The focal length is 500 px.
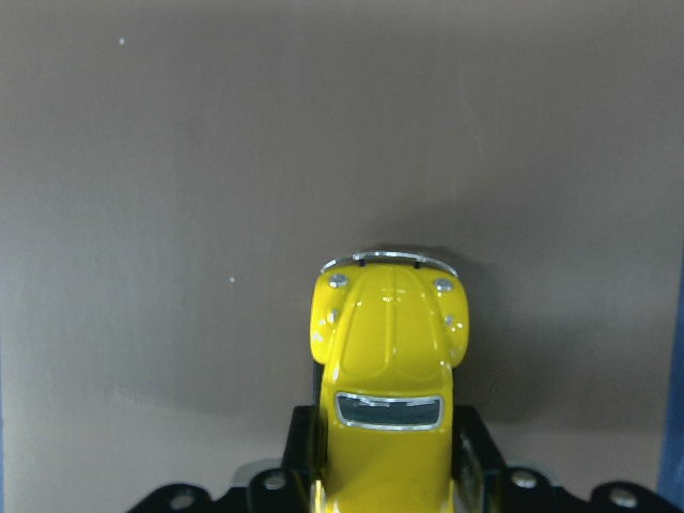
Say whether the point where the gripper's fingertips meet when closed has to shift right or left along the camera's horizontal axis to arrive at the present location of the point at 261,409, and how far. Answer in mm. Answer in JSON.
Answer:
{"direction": "left", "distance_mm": 41}

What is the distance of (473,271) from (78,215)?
0.13 m

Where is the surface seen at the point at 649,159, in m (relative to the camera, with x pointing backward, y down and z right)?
(-0.156, -0.031, 0.096)

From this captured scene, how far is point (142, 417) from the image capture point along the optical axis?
17.2 cm

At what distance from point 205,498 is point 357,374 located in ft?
0.16

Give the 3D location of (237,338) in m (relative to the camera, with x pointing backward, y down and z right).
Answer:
(-0.168, 0.027, -0.036)

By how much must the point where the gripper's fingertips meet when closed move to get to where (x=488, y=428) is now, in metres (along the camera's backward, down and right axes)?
(-0.006, 0.000, 0.036)

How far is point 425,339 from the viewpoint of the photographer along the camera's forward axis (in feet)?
0.46

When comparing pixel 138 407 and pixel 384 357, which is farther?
pixel 138 407

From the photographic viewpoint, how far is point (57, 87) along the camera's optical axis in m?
0.16

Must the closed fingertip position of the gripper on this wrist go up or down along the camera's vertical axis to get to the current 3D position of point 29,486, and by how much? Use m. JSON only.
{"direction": "down", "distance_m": 0.025}

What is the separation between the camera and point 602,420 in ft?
0.54

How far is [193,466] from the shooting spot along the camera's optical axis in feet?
0.57

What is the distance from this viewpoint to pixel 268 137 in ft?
0.53

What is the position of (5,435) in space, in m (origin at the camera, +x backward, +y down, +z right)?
(-0.176, 0.063, -0.121)

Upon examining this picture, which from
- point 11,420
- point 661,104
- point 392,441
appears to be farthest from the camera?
point 11,420

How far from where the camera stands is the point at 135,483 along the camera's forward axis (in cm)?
17.5

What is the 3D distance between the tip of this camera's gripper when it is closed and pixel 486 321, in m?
0.05

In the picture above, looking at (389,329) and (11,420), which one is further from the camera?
(11,420)

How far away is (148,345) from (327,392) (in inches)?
2.81

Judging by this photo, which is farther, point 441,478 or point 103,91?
point 103,91

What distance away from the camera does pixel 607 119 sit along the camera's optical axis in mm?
156

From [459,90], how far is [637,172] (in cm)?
6.2

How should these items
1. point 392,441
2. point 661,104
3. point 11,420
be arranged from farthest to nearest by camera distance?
point 11,420, point 661,104, point 392,441

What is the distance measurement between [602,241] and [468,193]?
0.149ft

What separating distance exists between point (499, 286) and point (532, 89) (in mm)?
64

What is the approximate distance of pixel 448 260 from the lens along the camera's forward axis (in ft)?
0.53
